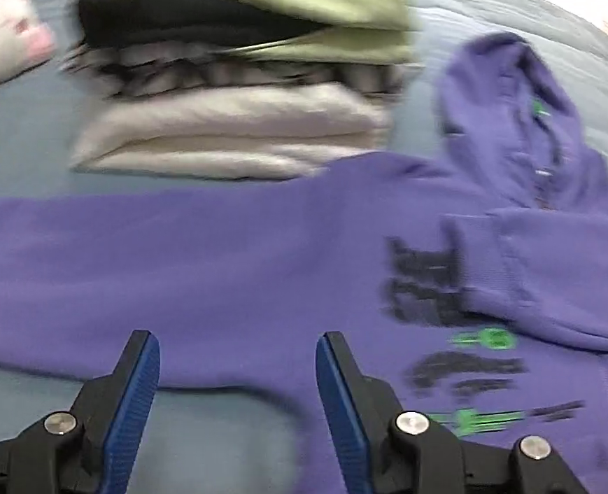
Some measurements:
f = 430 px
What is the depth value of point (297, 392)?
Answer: 272 mm, roughly.
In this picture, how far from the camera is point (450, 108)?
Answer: 507 mm.
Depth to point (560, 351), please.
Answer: It's about 304 mm away.
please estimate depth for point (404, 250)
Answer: I'd say 354 mm.
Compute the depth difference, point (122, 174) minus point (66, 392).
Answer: by 143 mm
